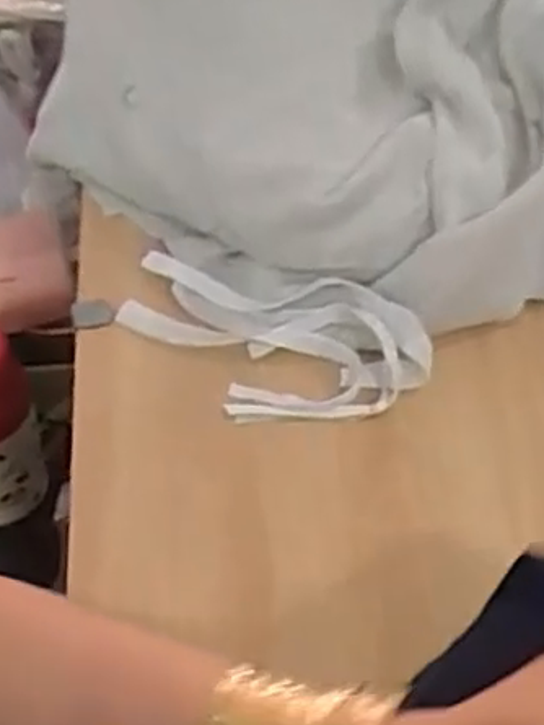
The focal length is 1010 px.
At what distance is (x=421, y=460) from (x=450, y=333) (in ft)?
0.296

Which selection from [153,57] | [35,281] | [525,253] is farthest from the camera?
[35,281]

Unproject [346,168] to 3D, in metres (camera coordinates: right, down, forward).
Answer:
(0.042, -0.109, 0.585)

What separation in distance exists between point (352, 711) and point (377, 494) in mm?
215

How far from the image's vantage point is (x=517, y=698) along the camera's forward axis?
33.4 centimetres

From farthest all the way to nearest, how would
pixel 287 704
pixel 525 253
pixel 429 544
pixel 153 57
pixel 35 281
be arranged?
pixel 35 281, pixel 153 57, pixel 525 253, pixel 429 544, pixel 287 704

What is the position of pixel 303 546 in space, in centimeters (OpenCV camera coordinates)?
(1.7, 9.9, 53.5)

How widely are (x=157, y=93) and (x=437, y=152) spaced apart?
0.181m

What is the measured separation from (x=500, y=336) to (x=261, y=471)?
0.569 feet

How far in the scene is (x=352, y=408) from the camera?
585mm

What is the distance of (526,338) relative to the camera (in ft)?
2.019

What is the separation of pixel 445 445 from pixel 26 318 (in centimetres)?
48.7

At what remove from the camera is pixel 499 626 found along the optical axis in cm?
42.8

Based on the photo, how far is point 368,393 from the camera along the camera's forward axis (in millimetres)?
589

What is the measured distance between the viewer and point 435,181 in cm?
58.8

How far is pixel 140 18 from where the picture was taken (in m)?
0.668

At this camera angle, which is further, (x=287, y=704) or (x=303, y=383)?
(x=303, y=383)

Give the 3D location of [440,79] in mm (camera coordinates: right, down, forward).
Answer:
(102, -169, 619)

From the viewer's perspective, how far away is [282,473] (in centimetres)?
56.3

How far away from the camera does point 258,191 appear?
0.614 metres

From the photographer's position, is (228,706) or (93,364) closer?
(228,706)

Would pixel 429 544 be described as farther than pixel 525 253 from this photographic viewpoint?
No

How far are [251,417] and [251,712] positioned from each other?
244mm
